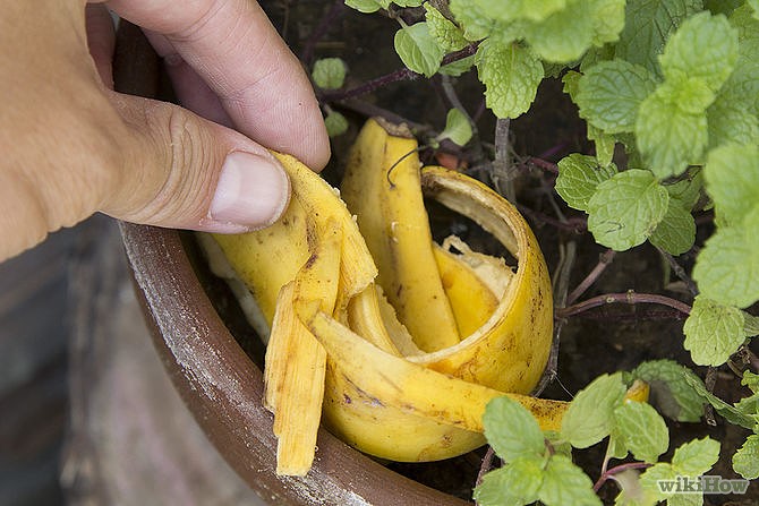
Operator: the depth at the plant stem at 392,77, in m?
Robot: Roughly 0.480 m
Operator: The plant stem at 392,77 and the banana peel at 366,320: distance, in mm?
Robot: Roughly 94 mm
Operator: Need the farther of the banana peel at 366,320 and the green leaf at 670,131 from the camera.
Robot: The banana peel
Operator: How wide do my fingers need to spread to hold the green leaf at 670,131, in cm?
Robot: Roughly 2.4 cm
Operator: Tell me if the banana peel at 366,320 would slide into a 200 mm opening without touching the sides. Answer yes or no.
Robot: Yes
